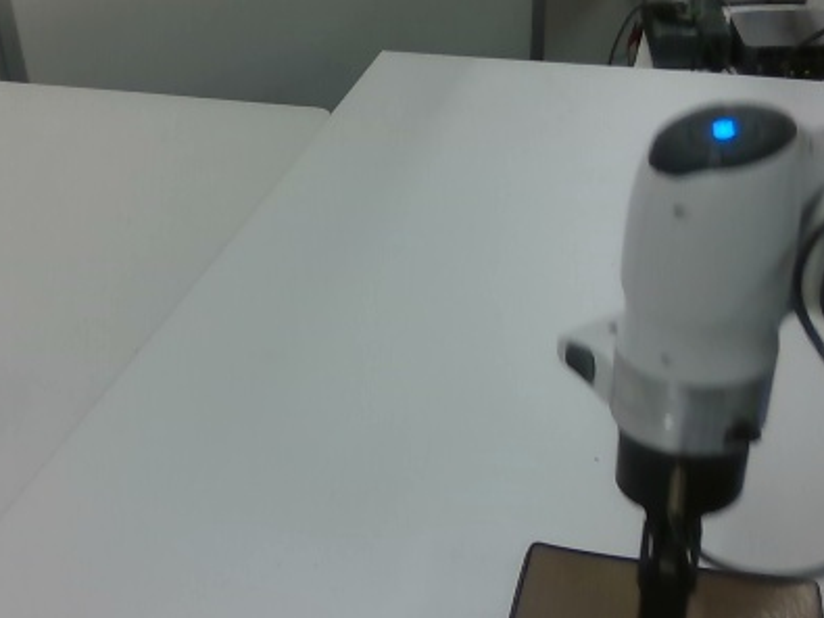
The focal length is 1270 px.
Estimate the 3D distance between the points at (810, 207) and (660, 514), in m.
0.193
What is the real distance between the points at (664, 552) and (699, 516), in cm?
3.0
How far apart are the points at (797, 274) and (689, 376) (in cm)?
8.0
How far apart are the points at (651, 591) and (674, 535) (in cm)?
3.7
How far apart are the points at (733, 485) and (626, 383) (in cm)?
9.3
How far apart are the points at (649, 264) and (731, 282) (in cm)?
4.2
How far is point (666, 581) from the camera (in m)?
0.730
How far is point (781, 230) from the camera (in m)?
0.634
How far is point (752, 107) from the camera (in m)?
0.646
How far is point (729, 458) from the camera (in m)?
0.721
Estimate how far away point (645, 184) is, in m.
0.647
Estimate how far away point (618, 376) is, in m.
0.718
